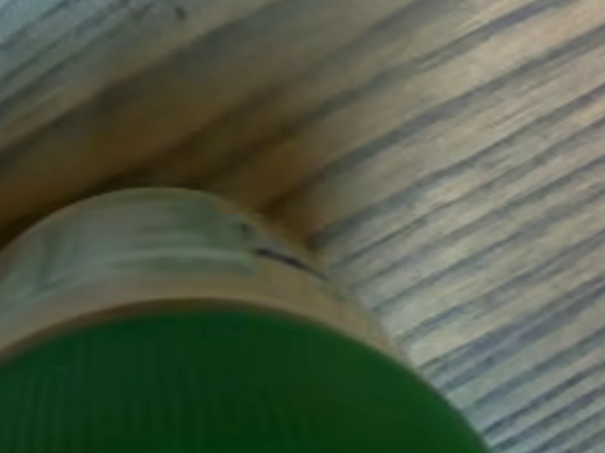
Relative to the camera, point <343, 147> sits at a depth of 0.14 m.
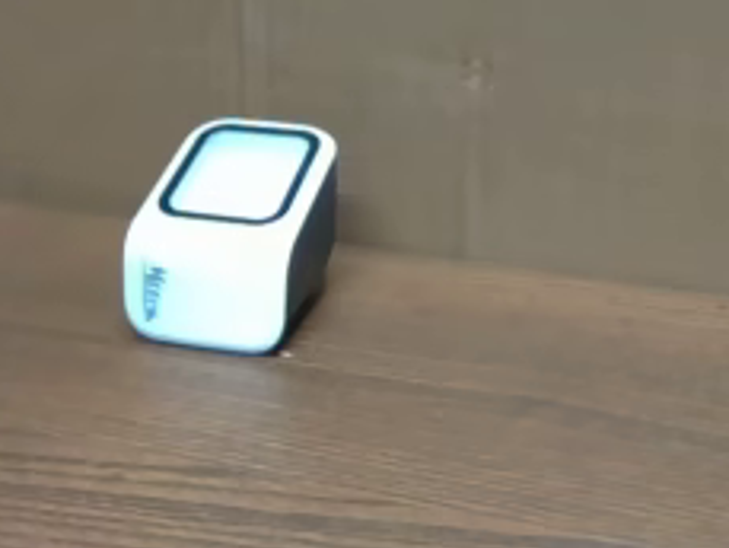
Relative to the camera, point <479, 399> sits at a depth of 0.49 m.
